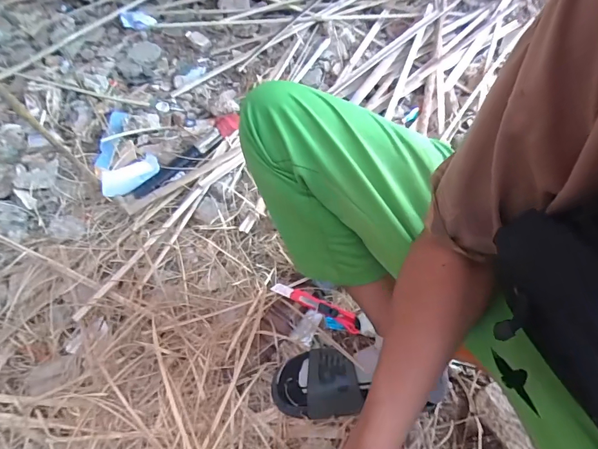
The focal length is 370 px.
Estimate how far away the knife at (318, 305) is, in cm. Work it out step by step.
Edge pixels: (271, 288), (361, 329)
Physical span parallel to the image plane ≈ 18.5 cm
Span in the image = √((361 - 271)² + (329 - 288)²) = 99 px
Depth = focal length · physical span / span in the image = 370 · 18.5 / 99 = 69.1 cm
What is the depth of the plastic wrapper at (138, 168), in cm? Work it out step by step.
Edge pixels: (111, 112), (153, 176)
Physical span parallel to the image plane ≈ 18.5 cm
Span in the image = √((153 - 111)² + (176 - 112)²) = 77 px
Depth = focal length · physical span / span in the image = 370 · 18.5 / 77 = 88.9 cm
